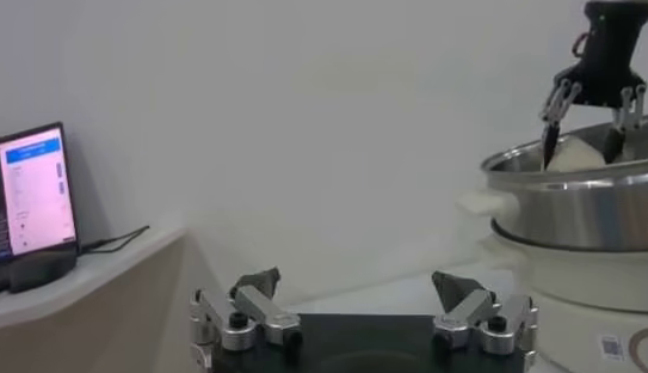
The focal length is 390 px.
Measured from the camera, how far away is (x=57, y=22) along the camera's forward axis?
764mm

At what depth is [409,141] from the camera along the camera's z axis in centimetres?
72.4

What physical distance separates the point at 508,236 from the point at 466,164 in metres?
0.343

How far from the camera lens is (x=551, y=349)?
1.257ft

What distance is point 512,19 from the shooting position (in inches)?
26.40

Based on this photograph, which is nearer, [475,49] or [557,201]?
[557,201]

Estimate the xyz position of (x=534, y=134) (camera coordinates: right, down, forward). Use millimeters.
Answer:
(385, -95, 698)

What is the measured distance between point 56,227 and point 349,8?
2.226ft

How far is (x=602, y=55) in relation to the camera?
0.399 metres

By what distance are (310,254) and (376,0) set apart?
48.6 cm

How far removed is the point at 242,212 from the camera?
779 mm

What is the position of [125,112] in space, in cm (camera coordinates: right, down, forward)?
(-38.4, -14.2, 77.5)

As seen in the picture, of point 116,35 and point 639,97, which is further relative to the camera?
point 116,35

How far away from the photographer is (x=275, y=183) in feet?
2.503

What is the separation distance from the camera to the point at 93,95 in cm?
77.7

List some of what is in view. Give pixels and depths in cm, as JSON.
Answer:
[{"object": "small label", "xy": [609, 344], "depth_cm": 33.0}]

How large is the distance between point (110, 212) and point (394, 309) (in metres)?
0.589

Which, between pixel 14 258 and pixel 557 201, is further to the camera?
pixel 14 258
